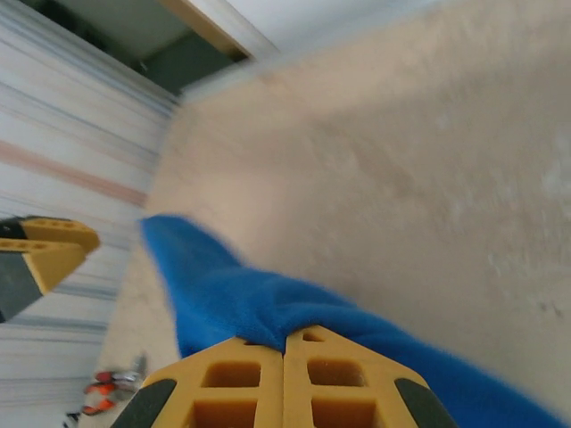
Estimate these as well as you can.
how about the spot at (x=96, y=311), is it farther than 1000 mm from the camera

No

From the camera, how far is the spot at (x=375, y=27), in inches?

18.4 in

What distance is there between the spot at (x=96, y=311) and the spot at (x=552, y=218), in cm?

82.0 cm

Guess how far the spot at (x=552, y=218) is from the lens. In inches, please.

10.8 in

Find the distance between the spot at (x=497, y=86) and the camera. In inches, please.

13.1 in

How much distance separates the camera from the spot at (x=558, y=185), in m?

0.277 m

